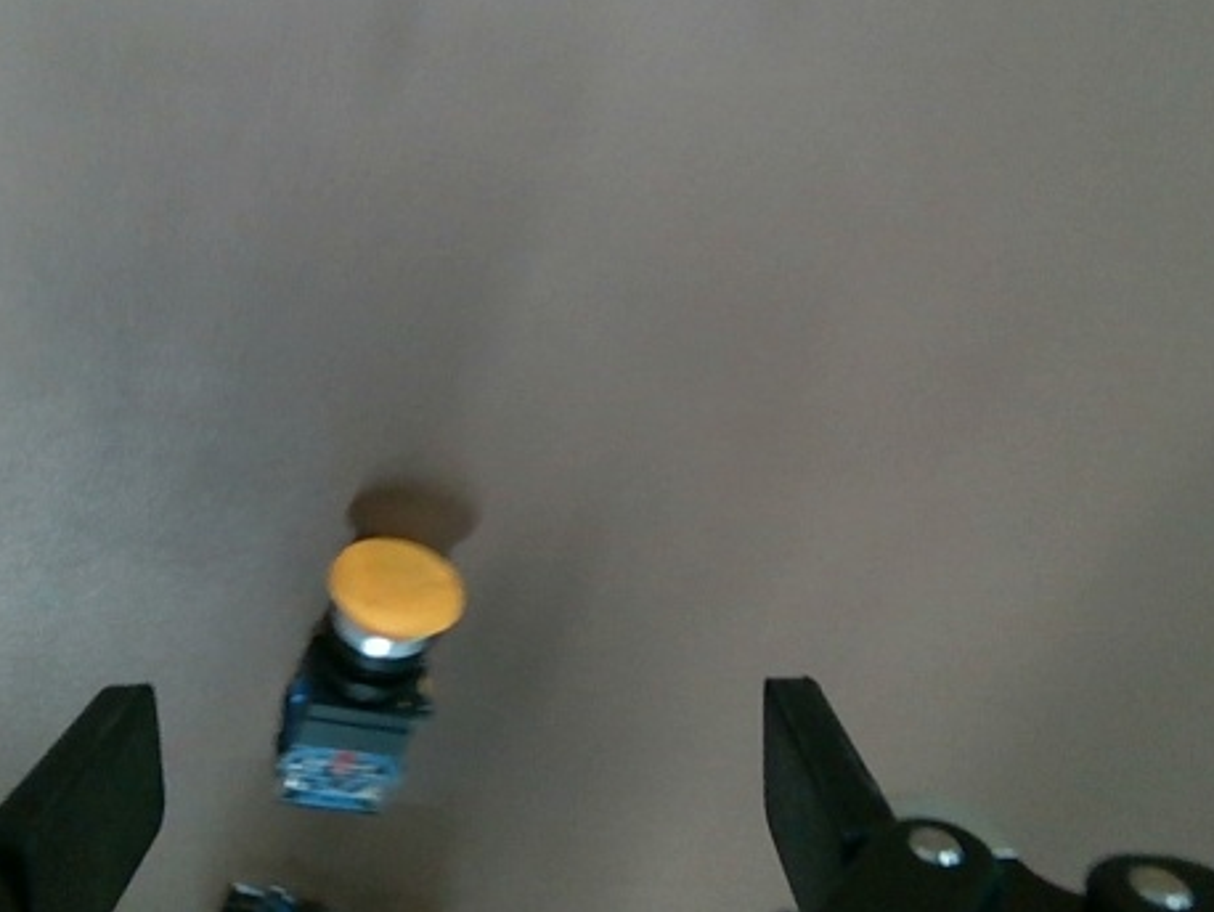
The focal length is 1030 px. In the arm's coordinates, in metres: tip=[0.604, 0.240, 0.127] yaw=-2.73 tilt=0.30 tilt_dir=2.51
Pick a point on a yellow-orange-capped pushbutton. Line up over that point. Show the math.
Yellow-orange-capped pushbutton: pixel (398, 589)
Going straight down, the gripper lands at: (412, 367)
Error right in the picture ≈ -0.008 m
Error up in the picture ≈ -0.056 m
Picture right, in the arm's axes = (cos(yaw), sin(yaw)) = (cos(-2.73), sin(-2.73)) = (-0.916, -0.400)
Picture up, in the arm's axes = (-sin(yaw), cos(yaw)) = (0.400, -0.916)
Move = error right * picture right + error up * picture up = -0.008 * (-0.916, -0.400) + (-0.056) * (0.400, -0.916) = (-0.015, 0.054) m
New position = tip + move = (0.604, 0.240) + (-0.015, 0.054) = (0.589, 0.294) m
Distance to move = sqrt((-0.015)^2 + 0.054^2) = 0.056 m
Lined up before moving (within 0.02 m)? 0.056 >= 0.02, so no
